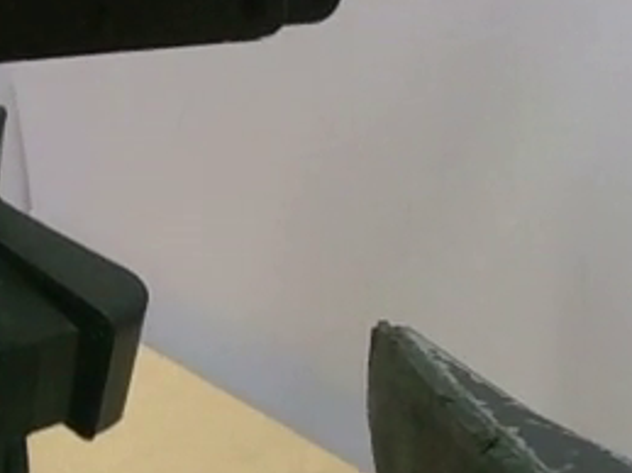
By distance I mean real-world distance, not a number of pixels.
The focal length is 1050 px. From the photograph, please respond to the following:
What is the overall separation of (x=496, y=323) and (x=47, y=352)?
0.403m

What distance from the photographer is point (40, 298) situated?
0.159m

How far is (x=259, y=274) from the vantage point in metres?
0.634

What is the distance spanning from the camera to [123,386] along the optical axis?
16.1 cm

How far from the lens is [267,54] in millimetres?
561

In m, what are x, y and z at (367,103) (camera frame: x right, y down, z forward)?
(0.023, -0.067, 0.531)

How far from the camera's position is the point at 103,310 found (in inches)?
6.10

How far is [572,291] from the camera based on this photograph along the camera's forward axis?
49.8 cm

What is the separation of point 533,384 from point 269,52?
0.703 ft

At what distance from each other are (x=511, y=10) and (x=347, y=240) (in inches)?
6.54

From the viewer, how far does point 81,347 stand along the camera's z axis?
0.511ft

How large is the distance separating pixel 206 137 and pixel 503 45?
0.697 ft

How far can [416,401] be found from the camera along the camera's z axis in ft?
0.411

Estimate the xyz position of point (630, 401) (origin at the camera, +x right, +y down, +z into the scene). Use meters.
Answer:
(0.138, 0.073, 0.500)

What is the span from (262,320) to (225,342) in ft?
0.142

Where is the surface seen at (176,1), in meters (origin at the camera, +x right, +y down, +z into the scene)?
(-0.015, -0.025, 0.110)

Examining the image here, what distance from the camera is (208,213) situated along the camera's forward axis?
0.646 meters
